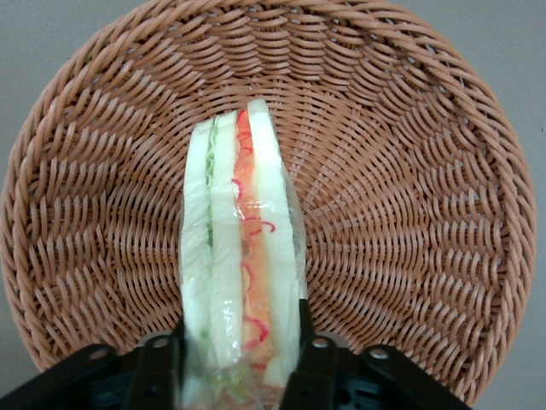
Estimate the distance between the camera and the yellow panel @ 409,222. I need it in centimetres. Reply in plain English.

I don't see the yellow panel anywhere in the frame.

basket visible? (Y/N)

Y

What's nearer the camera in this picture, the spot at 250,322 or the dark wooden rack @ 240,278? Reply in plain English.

I'd need a view that shows the dark wooden rack, and this one doesn't.

